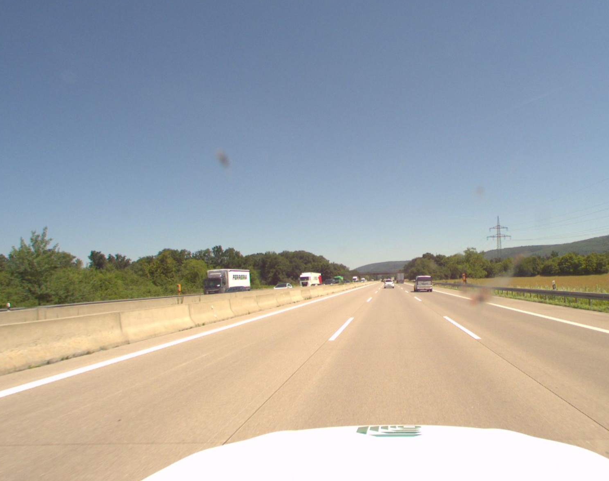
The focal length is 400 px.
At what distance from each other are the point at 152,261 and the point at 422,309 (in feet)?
185

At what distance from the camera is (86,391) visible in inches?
245

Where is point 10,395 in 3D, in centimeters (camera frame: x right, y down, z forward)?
(-393, 215, 625)

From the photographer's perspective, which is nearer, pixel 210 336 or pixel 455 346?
pixel 455 346

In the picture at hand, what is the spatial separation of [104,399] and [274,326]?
789 cm

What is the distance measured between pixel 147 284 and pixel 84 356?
2140 inches

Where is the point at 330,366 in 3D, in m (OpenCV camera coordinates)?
(0.50, 2.20, 6.91)

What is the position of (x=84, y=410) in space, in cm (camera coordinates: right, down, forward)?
(-256, 204, 525)

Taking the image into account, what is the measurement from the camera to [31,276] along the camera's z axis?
43.0 m

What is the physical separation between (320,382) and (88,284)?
4649 centimetres

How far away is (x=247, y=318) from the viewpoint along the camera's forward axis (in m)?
16.8

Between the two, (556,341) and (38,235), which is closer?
(556,341)

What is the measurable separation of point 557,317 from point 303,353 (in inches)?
403

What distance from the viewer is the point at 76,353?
9.34m

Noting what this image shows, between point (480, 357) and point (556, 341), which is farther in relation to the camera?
point (556, 341)

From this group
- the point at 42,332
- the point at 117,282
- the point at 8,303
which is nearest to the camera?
the point at 42,332

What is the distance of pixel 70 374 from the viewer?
7469 mm

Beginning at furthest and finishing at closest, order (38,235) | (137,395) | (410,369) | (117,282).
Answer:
(117,282)
(38,235)
(410,369)
(137,395)

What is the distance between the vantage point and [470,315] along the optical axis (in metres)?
15.0

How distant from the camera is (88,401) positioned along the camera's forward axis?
5658 millimetres

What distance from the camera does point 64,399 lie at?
232 inches

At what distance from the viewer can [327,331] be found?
11.4 m

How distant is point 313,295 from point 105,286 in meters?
28.5
